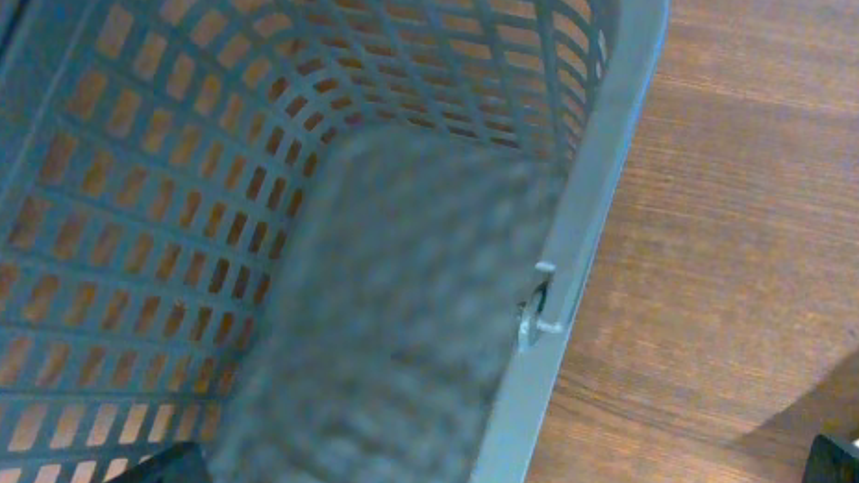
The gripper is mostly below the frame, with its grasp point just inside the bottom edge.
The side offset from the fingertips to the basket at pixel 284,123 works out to 17.1 cm to the left.
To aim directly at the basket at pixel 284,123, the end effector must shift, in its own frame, down.
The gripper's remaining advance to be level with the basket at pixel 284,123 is 38.4 cm.
